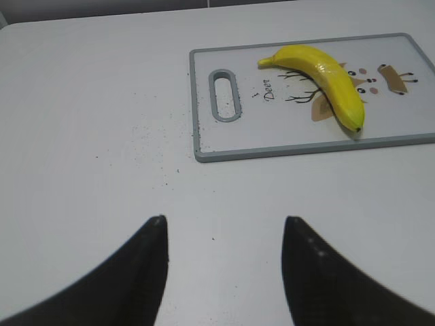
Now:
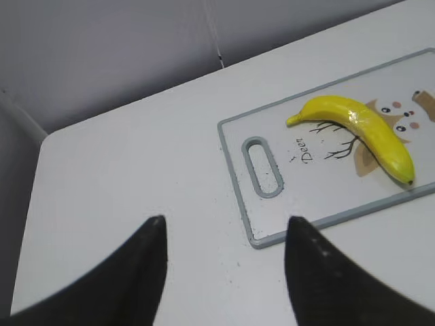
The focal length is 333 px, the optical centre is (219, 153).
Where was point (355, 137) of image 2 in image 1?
[318, 89]
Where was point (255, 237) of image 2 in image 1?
[202, 150]
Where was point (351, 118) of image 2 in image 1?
[319, 68]
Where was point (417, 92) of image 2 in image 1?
[383, 65]
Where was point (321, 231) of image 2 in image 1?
[266, 159]
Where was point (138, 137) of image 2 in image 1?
[104, 45]
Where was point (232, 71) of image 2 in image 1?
[218, 11]
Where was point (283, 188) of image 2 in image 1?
[239, 116]
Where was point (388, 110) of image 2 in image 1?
[354, 73]
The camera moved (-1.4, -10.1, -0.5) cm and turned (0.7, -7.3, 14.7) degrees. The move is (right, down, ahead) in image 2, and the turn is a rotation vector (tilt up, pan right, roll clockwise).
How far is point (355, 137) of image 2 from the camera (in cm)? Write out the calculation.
Same point in image 1: (318, 89)
Lens distortion: small
Corrected for the turn = (318, 89) rotated by (-0.7, 7.3, -14.7) degrees = (345, 61)
Disparity in y = 61 − 137 = -76 px
Pixels from centre = 61 − 153 = -92 px
Depth = (focal length × move down − pixels from centre × move ahead) / disparity = (333 × (-10.1) − (-92) × (-0.5)) / (-76) = (-3363.3 − 46) / (-76) = -3409.3 / (-76) = 44.9 cm
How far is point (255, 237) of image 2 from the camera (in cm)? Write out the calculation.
Same point in image 1: (202, 150)
Lens distortion: small
Corrected for the turn = (202, 150) rotated by (-0.7, 7.3, -14.7) degrees = (244, 153)
Disparity in y = 153 − 237 = -84 px
Pixels from centre = 153 − 153 = 0 px
Depth = (focal length × move down − pixels from centre × move ahead) / disparity = (333 × (-10.1) − 0 × (-0.5)) / (-84) = (-3363.3 − 0) / (-84) = -3363.3 / (-84) = 40.0 cm
